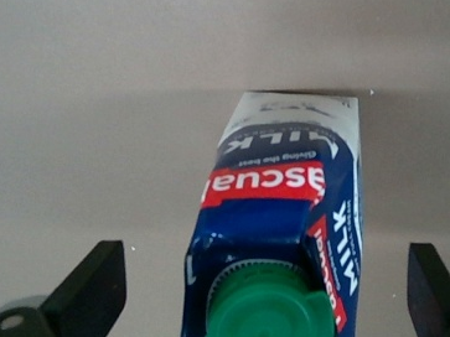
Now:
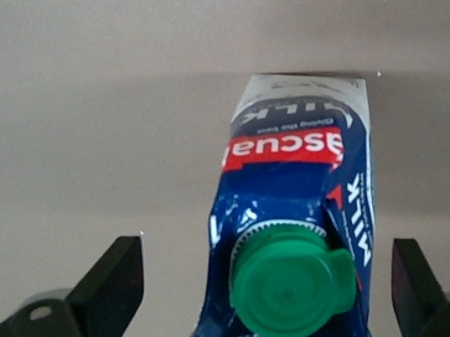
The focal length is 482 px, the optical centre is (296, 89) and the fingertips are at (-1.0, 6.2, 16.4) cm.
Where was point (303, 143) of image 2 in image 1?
[283, 178]
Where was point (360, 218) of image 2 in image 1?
[346, 246]
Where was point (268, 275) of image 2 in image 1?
[244, 317]
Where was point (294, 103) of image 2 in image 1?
[279, 131]
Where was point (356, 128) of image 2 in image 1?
[342, 156]
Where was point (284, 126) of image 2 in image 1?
[266, 159]
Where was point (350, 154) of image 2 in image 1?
[334, 184]
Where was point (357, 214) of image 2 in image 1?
[344, 242]
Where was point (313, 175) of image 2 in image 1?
[292, 212]
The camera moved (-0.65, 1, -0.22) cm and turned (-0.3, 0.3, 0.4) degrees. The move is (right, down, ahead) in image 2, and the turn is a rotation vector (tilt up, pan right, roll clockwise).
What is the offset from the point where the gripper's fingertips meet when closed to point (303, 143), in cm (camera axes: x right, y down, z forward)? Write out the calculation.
In image 1: (283, 178)
Lens distortion: small
Corrected for the turn = (283, 178) rotated by (0.3, -0.3, -0.4) degrees = (281, 176)
Parallax in y = 176 − 143 = 33 px
Pixels from centre = 176 − 89 = 87 px
Depth = (focal length × move down − pixels from centre × move ahead) / parallax = (482 × 1 − 87 × (-0.22)) / 33 = (482 − (-19.14)) / 33 = 501.14 / 33 = 15.2 cm
Right of the camera = (x − centre x) × depth / focal length = (303 − 296) × 15.2 / 482 = 0.2 cm
Down from the camera = (y − centre y) × depth / focal length = (143 − 89) × 15.2 / 482 = 1.7 cm
Offset = (right, down, depth) − fingertips = (0.2, 1.7, 15.2) − (-1.0, 6.2, 16.4) = (1.2, -4.5, -1.2) cm
Between the fingers? no
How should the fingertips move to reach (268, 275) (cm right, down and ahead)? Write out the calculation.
In image 1: (244, 317)
Lens distortion: small
Corrected for the turn = (244, 317) rotated by (0.3, -0.3, -0.4) degrees = (243, 314)
Parallax in y = 314 − 275 = 39 px
Pixels from centre = 314 − 89 = 225 px
Depth = (focal length × move down − pixels from centre × move ahead) / parallax = (482 × 1 − 225 × (-0.22)) / 39 = (482 − (-49.5)) / 39 = 531.5 / 39 = 13.6 cm
Right of the camera = (x − centre x) × depth / focal length = (268 − 296) × 13.6 / 482 = -0.8 cm
Down from the camera = (y − centre y) × depth / focal length = (275 − 89) × 13.6 / 482 = 5.2 cm
Offset = (right, down, depth) − fingertips = (-0.8, 5.2, 13.6) − (-1.0, 6.2, 16.4) = (0.2, -1.0, -2.8) cm
Between the fingers? maybe
